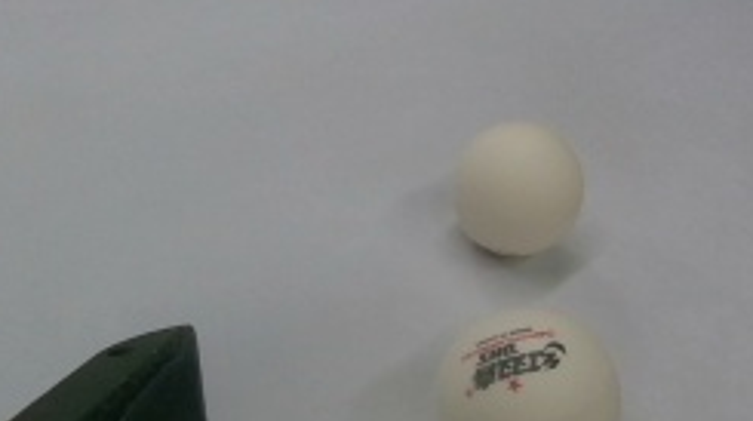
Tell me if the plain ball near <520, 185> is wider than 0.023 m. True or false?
true

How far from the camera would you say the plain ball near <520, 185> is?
~7 in

